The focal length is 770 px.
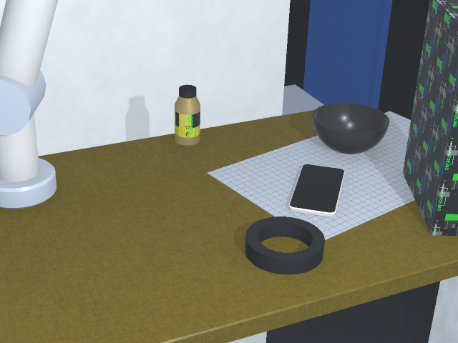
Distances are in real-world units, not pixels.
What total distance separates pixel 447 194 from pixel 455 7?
0.263 meters

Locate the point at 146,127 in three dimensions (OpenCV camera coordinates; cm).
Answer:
(-17.8, -9.5, 165.6)

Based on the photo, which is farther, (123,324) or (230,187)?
(230,187)

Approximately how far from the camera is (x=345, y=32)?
317.4 centimetres

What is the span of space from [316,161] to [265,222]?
0.859 feet

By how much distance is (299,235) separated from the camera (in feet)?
3.556

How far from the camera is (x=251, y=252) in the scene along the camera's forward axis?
1029mm

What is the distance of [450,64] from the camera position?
1038 millimetres

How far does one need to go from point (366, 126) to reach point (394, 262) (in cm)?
39.3

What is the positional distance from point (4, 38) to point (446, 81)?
1.982 feet

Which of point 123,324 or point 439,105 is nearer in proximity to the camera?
point 123,324

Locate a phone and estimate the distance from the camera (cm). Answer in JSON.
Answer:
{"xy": [317, 191], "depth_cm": 119.8}

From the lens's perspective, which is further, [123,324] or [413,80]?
[413,80]

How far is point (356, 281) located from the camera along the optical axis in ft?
3.303

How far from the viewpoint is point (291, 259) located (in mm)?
1002

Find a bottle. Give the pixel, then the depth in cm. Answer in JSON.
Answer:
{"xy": [187, 116], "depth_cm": 132.0}

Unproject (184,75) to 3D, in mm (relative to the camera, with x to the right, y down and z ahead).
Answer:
(-95, -205, 1640)

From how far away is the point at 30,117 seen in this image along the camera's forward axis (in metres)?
1.083

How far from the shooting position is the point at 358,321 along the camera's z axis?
2285mm
